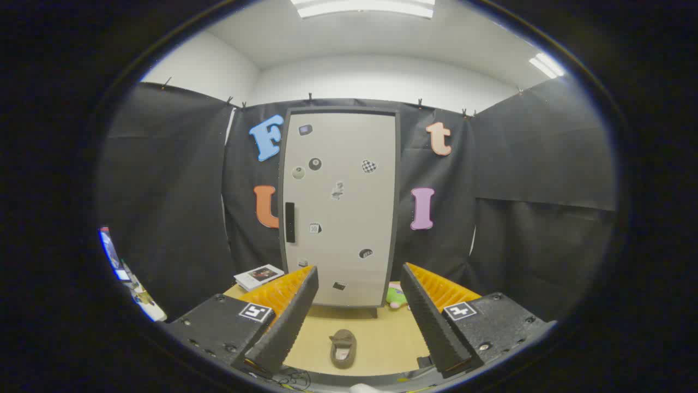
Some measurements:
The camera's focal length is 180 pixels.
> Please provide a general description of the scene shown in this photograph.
A wide-angle view shows two gripper jaws reaching towards a pale door-like panel decorated with stickers and set in a dark frame. Large coloured letters are mounted on the black material on either side of it. A brown shoe and a few other items lie below.
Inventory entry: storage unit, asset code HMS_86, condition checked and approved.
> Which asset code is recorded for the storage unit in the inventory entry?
HMS_86
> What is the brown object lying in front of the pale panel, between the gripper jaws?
A brown shoe.
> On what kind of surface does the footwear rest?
It rests on a light, wood-coloured surface.
> Is the object seen at (341, 208)'s width under 20 centimetres?
no
